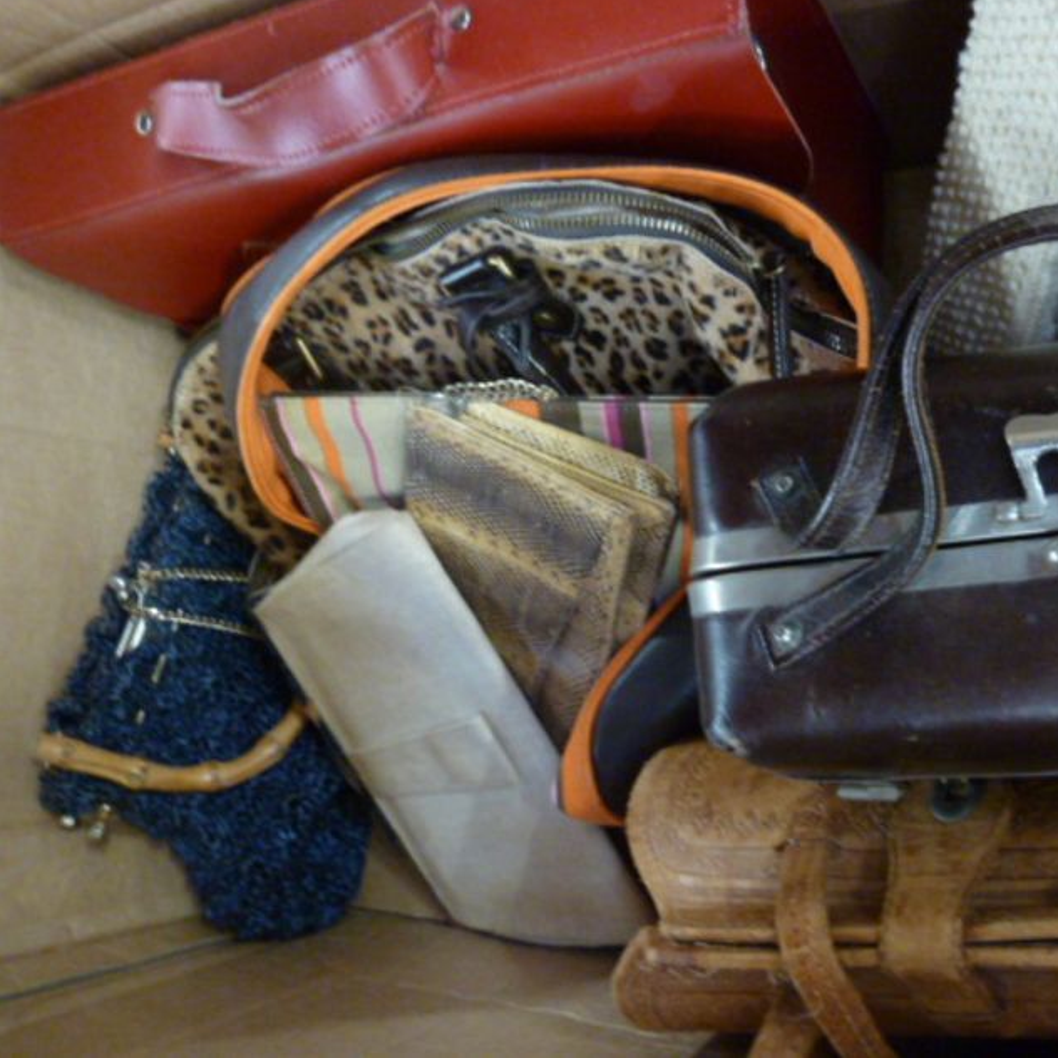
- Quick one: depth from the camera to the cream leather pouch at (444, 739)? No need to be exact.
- Maybe 79 centimeters.
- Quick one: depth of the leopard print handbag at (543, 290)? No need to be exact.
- Maybe 76 centimeters.
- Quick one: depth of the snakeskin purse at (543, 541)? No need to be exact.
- Maybe 74 centimeters.
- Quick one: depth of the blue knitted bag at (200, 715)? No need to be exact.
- Maybe 82 centimeters.
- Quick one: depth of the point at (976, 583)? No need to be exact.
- Maybe 59 centimeters.
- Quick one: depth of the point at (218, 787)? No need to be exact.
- Maybe 82 centimeters.
